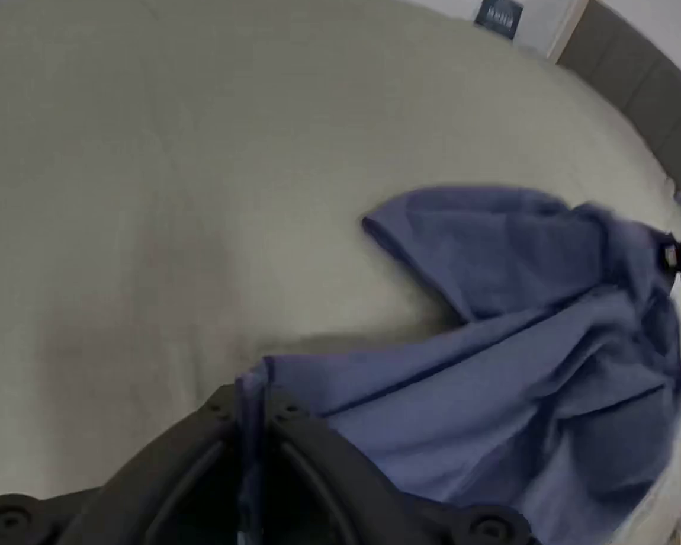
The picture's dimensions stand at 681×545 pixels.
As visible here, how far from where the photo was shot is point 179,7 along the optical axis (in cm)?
34.9

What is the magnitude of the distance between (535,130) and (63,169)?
625 mm

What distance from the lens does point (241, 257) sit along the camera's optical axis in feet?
0.59

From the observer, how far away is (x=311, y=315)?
181mm

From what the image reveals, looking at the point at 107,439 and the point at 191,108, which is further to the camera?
the point at 191,108

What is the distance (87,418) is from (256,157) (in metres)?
0.19

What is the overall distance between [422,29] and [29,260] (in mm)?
807

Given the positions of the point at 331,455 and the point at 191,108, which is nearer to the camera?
the point at 331,455

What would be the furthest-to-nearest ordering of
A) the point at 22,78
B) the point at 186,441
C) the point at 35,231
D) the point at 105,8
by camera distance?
the point at 105,8 > the point at 22,78 > the point at 35,231 > the point at 186,441

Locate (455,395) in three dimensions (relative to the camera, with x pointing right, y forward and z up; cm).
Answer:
(6.3, 16.8, -6.4)

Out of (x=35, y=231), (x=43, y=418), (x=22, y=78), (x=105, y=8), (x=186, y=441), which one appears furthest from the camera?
(x=105, y=8)

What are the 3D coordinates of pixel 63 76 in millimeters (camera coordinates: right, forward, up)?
(-251, 202, 188)

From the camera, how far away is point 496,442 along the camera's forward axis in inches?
6.90

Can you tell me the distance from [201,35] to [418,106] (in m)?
0.27

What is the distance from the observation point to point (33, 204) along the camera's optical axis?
142 mm

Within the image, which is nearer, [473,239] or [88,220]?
[88,220]

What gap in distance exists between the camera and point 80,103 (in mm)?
192

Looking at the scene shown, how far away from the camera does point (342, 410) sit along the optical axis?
0.480ft

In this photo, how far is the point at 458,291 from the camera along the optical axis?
0.21 metres

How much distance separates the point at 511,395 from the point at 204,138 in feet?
0.88

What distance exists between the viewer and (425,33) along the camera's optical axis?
1.964ft

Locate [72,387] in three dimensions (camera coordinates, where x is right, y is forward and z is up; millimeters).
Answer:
(-120, 115, -58)

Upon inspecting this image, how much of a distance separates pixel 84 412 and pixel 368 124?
30.5cm
